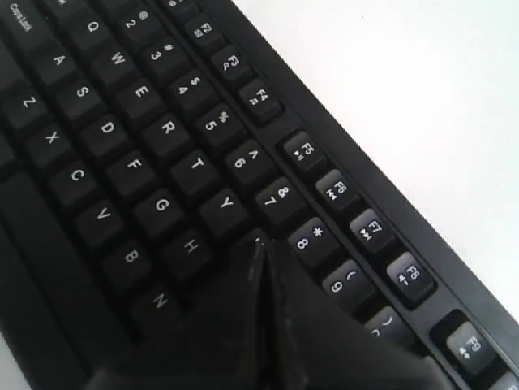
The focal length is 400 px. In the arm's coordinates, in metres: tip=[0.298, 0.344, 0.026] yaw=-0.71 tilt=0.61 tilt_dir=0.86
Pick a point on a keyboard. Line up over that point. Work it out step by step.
Keyboard: at (165, 144)
Where the gripper would land: (262, 289)
Error right in the picture ≈ -0.037 m
Error up in the picture ≈ 0.052 m
Picture right, in the arm's axes = (cos(yaw), sin(yaw)) = (cos(-0.71), sin(-0.71)) = (0.758, -0.652)
Picture up, in the arm's axes = (-sin(yaw), cos(yaw)) = (0.652, 0.758)
Move = error right × picture right + error up × picture up = -0.037 × (0.758, -0.652) + 0.052 × (0.652, 0.758) = (0.006, 0.064) m
Target = tip + move = (0.298, 0.344) + (0.006, 0.064) = (0.304, 0.408) m
Distance to move = √(0.006² + 0.064²) = 0.064 m
Already lined up (within 0.02 m)? 0.064 ≥ 0.02, so no
